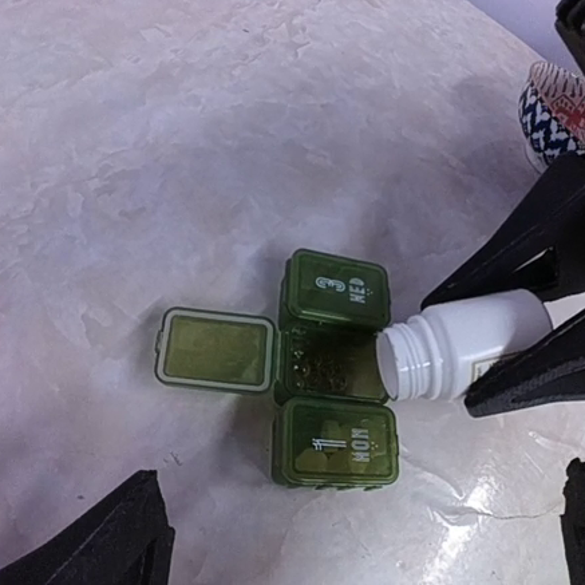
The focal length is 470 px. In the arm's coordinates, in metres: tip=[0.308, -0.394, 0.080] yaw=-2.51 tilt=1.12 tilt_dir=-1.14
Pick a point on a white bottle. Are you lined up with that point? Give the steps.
White bottle: pixel (431, 360)
Spot straight below the gripper: (288, 521)
Gap right in the image ≈ 0.030 m
Gap up in the image ≈ 0.045 m
Image right, in the arm's axes = (cos(yaw), sin(yaw)) = (cos(-2.51), sin(-2.51)) = (-0.807, -0.590)
Image up, in the arm's axes = (-sin(yaw), cos(yaw)) = (0.590, -0.807)
Move = gap right × image right + gap up × image up = 0.030 × (-0.807, -0.590) + 0.045 × (0.590, -0.807) = (0.002, -0.054) m
Target = tip + move = (0.308, -0.394) + (0.002, -0.054) = (0.310, -0.448) m
Length of the move = √(0.002² + (-0.054)²) = 0.054 m
Lined up (within 0.02 m)? 0.054 ≥ 0.02, so no
